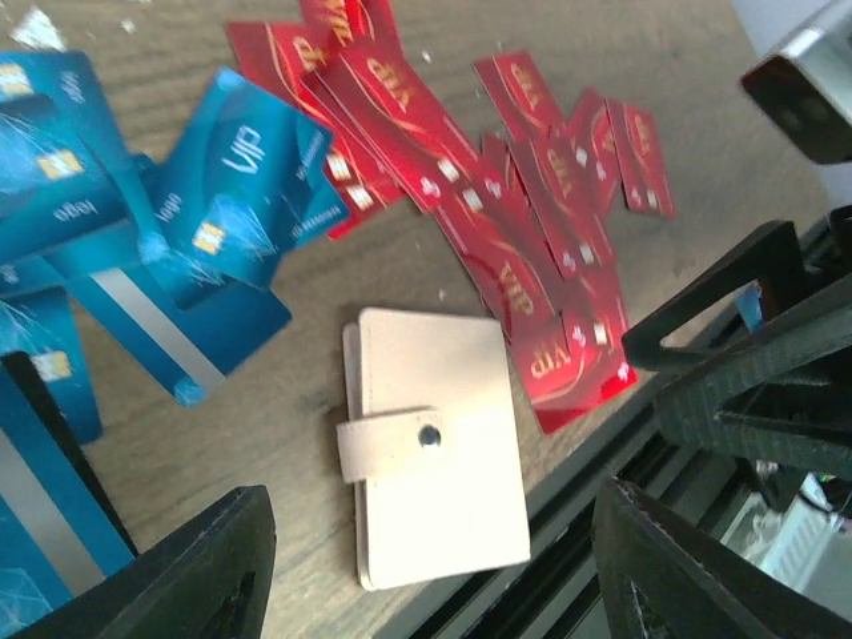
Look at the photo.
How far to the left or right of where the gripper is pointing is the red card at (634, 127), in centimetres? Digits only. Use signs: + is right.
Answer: 14.7
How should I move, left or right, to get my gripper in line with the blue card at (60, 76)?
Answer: left
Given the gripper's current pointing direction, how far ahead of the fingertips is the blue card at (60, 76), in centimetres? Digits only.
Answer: 13.6
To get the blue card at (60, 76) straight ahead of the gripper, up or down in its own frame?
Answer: up
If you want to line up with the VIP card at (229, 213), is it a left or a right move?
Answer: left
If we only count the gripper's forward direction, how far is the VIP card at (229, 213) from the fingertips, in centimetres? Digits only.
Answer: 13.4
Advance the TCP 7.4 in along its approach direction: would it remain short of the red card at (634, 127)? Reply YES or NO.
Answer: YES
